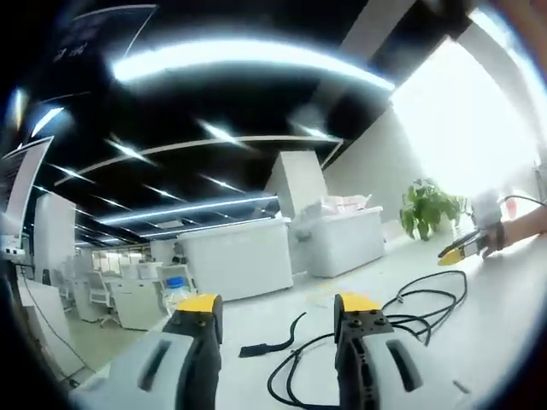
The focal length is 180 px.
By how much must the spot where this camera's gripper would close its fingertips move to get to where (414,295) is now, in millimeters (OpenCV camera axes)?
(266, 120, 126)

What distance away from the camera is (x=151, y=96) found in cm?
156.1

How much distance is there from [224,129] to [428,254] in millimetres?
2930

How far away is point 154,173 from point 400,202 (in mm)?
4626

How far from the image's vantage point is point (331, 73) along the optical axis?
1853 millimetres

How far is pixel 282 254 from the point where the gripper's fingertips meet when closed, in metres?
0.545

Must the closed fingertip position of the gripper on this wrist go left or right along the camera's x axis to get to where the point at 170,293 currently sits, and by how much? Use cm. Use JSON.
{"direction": "left", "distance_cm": 19.3}

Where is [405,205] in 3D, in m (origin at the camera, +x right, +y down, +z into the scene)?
(0.701, -0.017, 0.832)

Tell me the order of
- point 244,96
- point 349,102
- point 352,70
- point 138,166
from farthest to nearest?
point 138,166 → point 349,102 → point 244,96 → point 352,70

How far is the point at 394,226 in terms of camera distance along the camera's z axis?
134.3cm

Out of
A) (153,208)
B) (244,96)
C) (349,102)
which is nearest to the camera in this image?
(244,96)

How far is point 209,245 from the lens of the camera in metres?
0.583

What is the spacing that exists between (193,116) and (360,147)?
116.72 inches

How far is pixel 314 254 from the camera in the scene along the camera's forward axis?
2.395 feet

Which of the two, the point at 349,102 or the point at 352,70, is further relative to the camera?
the point at 349,102

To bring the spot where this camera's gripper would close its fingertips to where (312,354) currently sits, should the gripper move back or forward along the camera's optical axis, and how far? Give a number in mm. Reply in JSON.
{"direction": "forward", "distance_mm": 63}

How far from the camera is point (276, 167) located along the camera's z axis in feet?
11.339

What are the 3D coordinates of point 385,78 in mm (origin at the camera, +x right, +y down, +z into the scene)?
(1579, -1945, 1807)

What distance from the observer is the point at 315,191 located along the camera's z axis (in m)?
3.064

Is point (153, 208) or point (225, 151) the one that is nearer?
point (225, 151)

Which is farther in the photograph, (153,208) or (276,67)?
(153,208)

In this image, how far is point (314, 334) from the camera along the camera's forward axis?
251 mm

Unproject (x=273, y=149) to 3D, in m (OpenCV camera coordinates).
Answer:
(-0.134, -1.133, 3.314)

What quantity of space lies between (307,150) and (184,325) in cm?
352.2

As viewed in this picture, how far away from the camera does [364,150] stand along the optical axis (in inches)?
118.82

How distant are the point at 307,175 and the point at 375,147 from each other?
4.470 feet

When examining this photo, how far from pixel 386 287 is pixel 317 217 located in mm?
436
